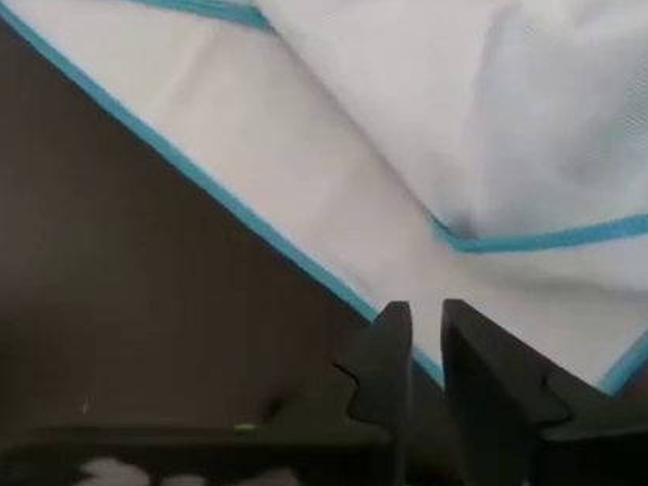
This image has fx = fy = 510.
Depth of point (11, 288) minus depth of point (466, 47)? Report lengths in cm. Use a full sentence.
From the camera, point (11, 288) is more distant than point (466, 47) by 6.8 cm.
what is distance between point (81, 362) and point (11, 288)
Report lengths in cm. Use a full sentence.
Measured point to point, point (81, 362) and point (11, 288) are 4.7 cm apart.
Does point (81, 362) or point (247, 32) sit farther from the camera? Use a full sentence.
Of point (81, 362) and point (247, 32), the one sitting further away is point (81, 362).
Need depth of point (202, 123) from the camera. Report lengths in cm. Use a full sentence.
Seen from the camera, point (202, 123) lies at a depth of 20.9 cm.
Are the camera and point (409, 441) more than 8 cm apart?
yes
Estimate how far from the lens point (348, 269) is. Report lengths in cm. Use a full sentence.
The photo places point (348, 269) at a depth of 19.4 cm.
